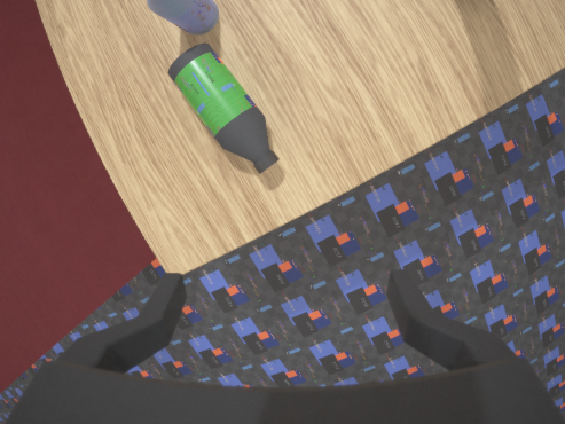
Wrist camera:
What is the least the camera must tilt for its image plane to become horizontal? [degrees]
17
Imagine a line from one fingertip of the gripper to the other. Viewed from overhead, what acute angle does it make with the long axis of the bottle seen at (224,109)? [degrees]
54
